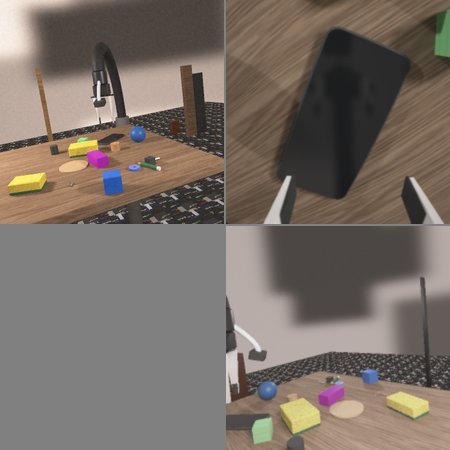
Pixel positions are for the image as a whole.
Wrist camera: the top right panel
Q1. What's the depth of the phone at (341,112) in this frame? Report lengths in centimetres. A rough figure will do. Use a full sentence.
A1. Seen from the camera, the phone at (341,112) lies at a depth of 17 centimetres.

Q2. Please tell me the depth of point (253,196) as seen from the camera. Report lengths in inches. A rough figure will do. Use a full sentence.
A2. In this image, the depth of point (253,196) is roughly 8 inches.

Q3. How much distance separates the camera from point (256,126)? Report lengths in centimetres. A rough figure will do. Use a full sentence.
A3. The distance from the camera to point (256,126) is 18 centimetres.

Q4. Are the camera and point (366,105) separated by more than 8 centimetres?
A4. Yes

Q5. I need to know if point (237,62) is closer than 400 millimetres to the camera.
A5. Yes

